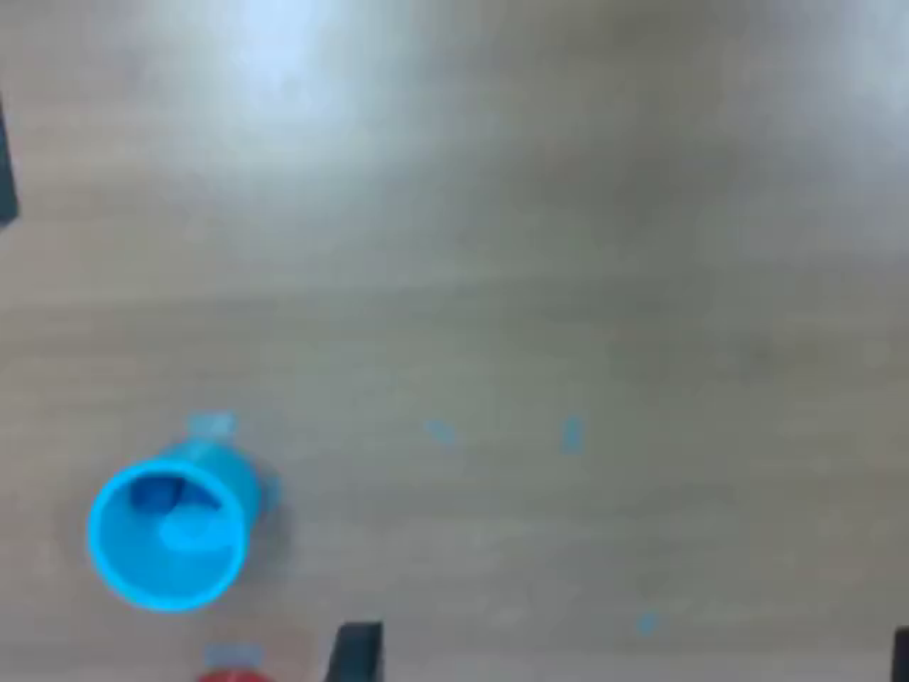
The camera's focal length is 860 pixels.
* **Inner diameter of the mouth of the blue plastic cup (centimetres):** 9
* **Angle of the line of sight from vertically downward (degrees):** 13
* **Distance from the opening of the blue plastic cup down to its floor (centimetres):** 7
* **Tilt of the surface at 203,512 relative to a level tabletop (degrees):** 1
